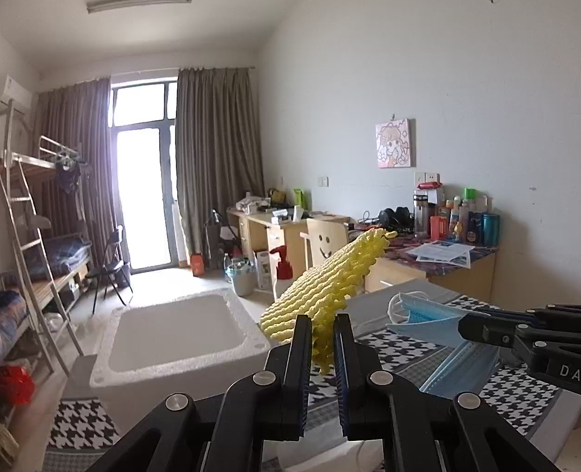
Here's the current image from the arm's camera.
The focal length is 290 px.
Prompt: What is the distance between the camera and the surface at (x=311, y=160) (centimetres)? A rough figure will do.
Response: around 265 cm

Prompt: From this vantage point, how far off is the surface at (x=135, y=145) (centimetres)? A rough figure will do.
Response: around 334 cm

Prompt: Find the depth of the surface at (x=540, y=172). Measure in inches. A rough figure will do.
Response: around 33 in

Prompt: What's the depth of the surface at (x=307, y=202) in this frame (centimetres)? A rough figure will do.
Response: around 283 cm

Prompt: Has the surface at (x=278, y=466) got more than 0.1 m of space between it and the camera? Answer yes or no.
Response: yes

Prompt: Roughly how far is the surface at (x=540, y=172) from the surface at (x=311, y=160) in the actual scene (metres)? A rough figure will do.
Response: around 2.05 m

